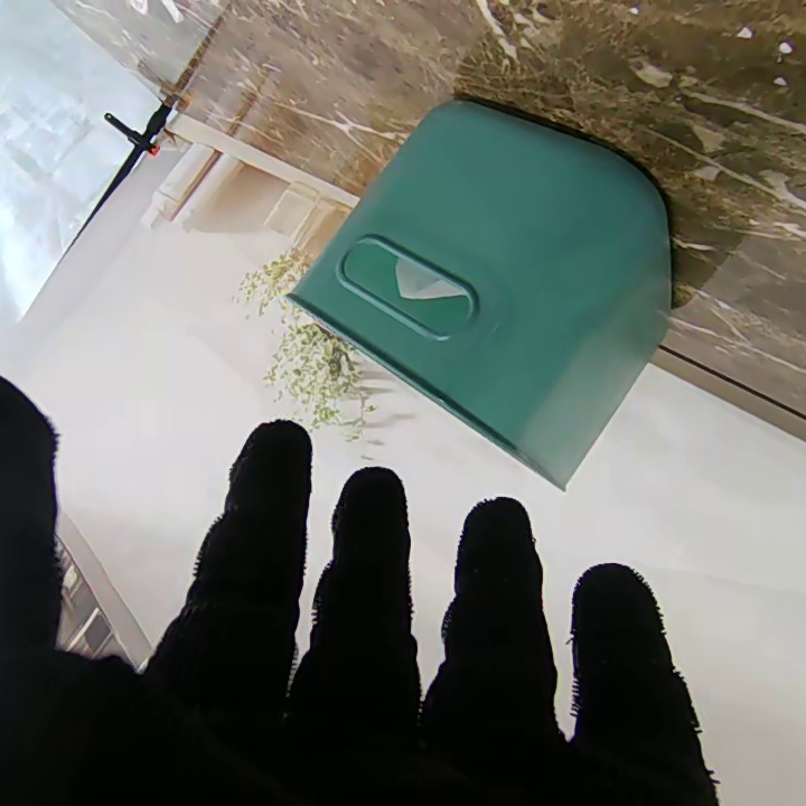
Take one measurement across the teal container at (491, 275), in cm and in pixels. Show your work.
True size ≈ 14.3 cm
Edges: (425, 393), (597, 146)
Size in the image = sqrt((597 - 425)^2 + (393 - 146)^2) = 301 px
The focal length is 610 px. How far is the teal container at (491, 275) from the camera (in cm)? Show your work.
Depth = focal length * true size / size in the image = 610 * 14.3 / 301 = 29.0 cm
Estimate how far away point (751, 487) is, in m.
0.525
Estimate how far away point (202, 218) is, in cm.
100.4
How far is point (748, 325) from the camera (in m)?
0.373
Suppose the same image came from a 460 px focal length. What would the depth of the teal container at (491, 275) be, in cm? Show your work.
Depth = focal length * true size / size in the image = 460 * 14.3 / 301 = 21.9 cm
